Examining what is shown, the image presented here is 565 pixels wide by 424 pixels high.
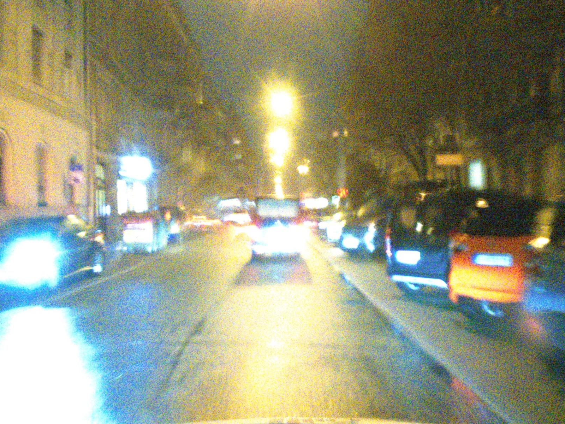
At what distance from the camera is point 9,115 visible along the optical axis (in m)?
17.2

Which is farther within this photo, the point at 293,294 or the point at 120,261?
the point at 120,261

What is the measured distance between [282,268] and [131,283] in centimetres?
630

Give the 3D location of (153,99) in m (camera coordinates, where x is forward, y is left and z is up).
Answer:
(36.40, 8.25, 6.87)

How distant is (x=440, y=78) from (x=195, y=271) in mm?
10050

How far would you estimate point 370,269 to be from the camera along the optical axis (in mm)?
14985

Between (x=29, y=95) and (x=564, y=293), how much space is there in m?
17.7

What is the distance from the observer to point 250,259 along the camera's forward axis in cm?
1793

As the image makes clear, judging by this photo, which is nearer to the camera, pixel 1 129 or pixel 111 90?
pixel 1 129

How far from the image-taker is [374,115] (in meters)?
24.5

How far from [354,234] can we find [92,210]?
1204 centimetres

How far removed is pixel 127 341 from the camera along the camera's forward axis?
7.03 metres

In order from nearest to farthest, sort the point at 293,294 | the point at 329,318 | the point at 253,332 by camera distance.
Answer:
the point at 253,332 < the point at 329,318 < the point at 293,294

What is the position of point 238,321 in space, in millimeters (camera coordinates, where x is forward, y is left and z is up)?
(8303, 639, -1516)

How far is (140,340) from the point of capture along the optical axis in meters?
7.08

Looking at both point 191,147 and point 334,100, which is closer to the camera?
point 334,100

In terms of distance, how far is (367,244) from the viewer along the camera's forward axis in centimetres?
1823

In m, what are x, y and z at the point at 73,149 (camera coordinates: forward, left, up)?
(21.00, 7.67, 2.18)

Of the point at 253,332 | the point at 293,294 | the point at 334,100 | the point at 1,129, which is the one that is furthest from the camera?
the point at 334,100

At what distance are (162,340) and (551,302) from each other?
448 cm

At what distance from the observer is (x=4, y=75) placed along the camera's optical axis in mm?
16807

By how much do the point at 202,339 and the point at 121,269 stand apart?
26.7 ft

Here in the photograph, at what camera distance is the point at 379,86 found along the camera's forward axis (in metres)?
25.5
